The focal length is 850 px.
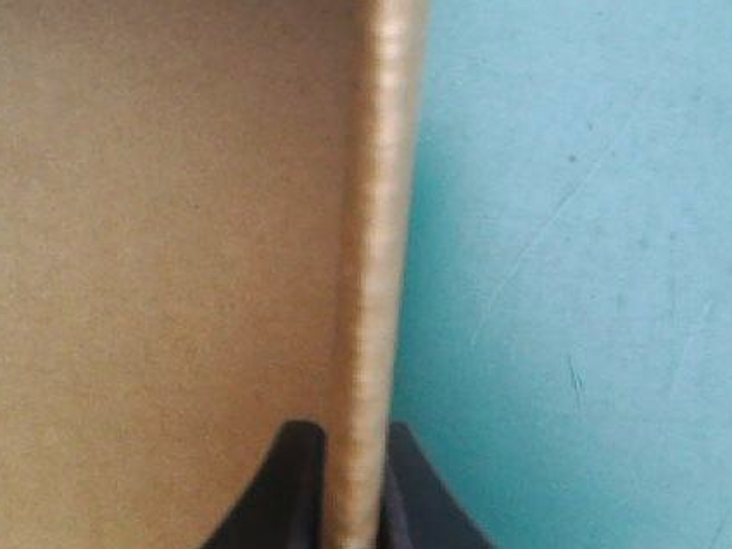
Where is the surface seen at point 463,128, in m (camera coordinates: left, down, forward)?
(-0.025, -0.037, 0.216)

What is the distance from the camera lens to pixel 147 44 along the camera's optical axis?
0.16 meters

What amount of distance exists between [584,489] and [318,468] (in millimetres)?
119

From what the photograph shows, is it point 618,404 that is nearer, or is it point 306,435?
point 306,435

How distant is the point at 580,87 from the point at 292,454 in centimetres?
14.2

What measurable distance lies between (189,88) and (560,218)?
0.321 feet

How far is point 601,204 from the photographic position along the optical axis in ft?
0.69

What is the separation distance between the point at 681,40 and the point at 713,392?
85 mm

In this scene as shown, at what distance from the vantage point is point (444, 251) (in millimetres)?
213

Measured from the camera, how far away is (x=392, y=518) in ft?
0.30

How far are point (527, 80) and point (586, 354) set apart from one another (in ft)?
0.23

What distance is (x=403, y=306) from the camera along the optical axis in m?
0.21

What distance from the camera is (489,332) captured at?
0.689 ft

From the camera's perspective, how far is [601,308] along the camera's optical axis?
208 millimetres

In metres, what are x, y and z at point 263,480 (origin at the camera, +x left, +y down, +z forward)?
(0.012, 0.024, 0.099)

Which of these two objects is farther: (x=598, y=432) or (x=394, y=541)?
(x=598, y=432)

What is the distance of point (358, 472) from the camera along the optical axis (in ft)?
0.34

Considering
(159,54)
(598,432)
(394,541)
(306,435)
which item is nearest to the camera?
(394,541)

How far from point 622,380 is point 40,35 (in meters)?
0.15

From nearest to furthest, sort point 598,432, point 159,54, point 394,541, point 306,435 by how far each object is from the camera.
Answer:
point 394,541 → point 306,435 → point 159,54 → point 598,432

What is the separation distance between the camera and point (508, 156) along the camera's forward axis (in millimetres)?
214

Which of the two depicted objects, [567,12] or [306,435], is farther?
[567,12]

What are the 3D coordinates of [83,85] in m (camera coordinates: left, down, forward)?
(0.054, -0.036, 0.161)
